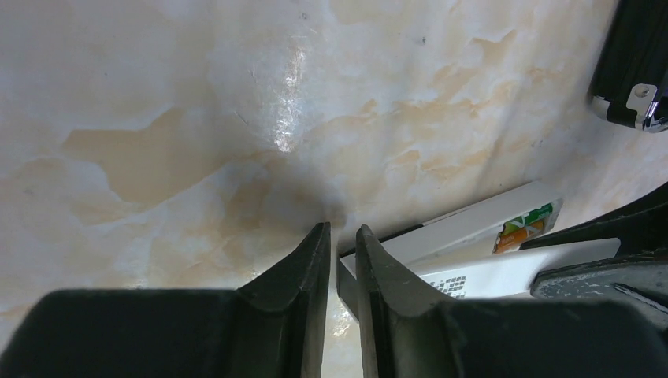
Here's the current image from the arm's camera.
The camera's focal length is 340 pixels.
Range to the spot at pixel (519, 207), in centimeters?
About 19.8 cm
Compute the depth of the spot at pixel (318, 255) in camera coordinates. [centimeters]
About 10.5 cm
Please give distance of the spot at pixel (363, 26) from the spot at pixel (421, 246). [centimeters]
About 10.4 cm
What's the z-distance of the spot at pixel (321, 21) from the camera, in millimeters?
About 111 mm
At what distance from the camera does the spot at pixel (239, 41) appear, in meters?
About 0.101 m
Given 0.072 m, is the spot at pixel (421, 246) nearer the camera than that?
No
